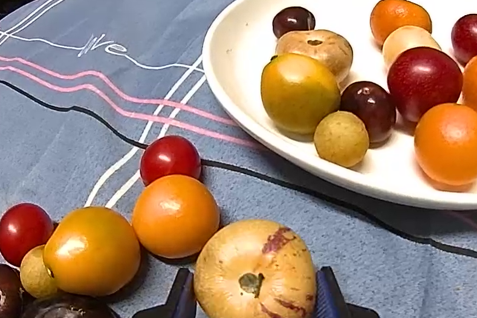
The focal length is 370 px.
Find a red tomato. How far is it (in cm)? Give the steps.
Location: (166, 156)
Opposite edges: (140, 162), (198, 154)
Span in pixels = √((198 − 140)² + (162 − 154)²) = 59 px
True span ≈ 2.9 cm
Depth = focal length × true span ÷ span in pixels = 370 × 2.9 ÷ 59 = 18.2 cm
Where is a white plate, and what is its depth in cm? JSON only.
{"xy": [240, 44], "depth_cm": 24.0}
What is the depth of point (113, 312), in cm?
14.3
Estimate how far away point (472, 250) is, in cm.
14.3
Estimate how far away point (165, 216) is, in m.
0.14
